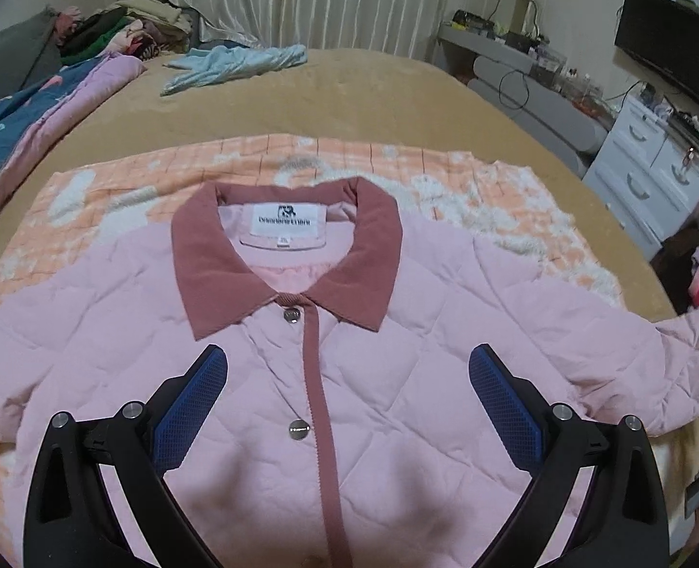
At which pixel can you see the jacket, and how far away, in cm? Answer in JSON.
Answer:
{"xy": [346, 371], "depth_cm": 21.4}

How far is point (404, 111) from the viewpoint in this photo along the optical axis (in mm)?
621

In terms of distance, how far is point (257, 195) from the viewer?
0.321 metres

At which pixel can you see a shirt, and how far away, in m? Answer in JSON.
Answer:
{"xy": [235, 65], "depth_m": 0.650}

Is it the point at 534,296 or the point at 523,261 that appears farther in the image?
the point at 523,261

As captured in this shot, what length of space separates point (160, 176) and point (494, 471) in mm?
520

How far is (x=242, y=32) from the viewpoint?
5.127 feet

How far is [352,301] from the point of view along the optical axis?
0.247m

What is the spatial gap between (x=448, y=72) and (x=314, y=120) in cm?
231.2

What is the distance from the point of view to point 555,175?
22.55 inches

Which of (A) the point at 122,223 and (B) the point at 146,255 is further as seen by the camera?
(A) the point at 122,223

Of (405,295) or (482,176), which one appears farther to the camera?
(482,176)

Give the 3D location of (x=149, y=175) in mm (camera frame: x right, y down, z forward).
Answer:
(-306, -161, 357)

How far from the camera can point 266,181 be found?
37.4 cm

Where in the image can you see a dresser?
(656,167)

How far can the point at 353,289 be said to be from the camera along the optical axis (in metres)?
0.254

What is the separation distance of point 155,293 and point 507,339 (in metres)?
0.310

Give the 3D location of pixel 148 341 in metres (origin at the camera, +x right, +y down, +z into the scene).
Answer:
(-0.161, 0.048, 0.197)

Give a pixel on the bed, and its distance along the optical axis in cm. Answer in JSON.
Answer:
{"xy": [346, 94], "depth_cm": 64.6}

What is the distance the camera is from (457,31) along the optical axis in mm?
1670

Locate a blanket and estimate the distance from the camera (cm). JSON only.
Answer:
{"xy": [104, 200], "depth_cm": 31.4}

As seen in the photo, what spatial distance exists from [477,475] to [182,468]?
0.203 meters
